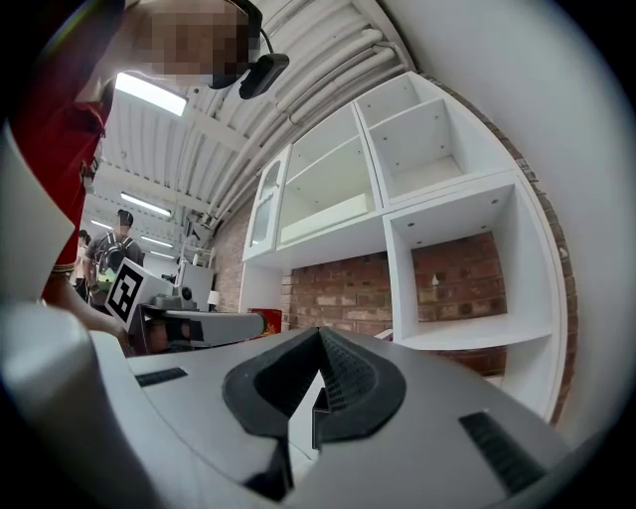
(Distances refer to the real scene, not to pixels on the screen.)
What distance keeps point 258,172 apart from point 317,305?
1746 millimetres

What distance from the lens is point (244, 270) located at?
0.728m

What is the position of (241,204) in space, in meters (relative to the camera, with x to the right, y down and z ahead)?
(-1.343, -0.842, 2.358)

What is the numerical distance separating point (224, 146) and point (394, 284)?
2528 millimetres

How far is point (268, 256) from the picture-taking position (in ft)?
2.083

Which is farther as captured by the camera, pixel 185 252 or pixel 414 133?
pixel 185 252

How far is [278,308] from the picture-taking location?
0.834m

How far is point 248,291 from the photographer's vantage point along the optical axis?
72.2cm

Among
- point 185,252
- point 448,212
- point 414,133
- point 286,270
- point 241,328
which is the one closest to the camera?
point 241,328

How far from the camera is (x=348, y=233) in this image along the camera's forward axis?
40.1 cm

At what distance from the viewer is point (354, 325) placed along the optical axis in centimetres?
59.6

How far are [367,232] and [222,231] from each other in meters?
3.509

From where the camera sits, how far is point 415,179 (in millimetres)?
492

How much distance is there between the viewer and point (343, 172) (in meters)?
0.576

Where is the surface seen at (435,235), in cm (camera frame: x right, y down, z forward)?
(31.2, -4.8, 34.2)

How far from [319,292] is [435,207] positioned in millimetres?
651

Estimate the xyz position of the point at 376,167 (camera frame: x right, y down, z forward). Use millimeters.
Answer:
(146, -221, 343)

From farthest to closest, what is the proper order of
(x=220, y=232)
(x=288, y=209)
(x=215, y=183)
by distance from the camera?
1. (x=220, y=232)
2. (x=215, y=183)
3. (x=288, y=209)

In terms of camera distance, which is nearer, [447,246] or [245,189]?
[447,246]

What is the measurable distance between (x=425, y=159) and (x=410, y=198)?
38.7 centimetres

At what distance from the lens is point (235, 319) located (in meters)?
0.132

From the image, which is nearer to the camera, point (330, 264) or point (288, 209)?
point (288, 209)

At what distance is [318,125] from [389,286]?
0.838 meters
